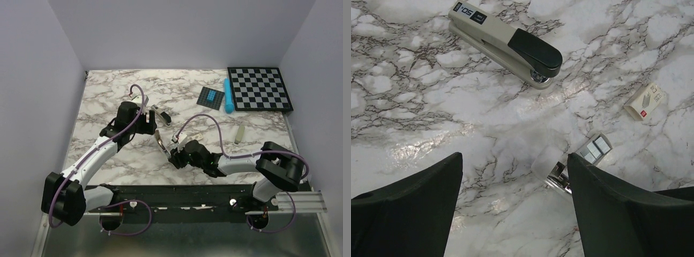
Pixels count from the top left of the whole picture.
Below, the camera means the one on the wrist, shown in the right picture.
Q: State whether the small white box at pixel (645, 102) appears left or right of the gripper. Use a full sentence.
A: With respect to the fingers, the small white box at pixel (645, 102) is located on the right.
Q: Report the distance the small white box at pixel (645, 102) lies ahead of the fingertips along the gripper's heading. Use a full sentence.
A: Ignoring sideways offset, the small white box at pixel (645, 102) is ahead of the fingertips along the gripper's axis by 14.7 cm.
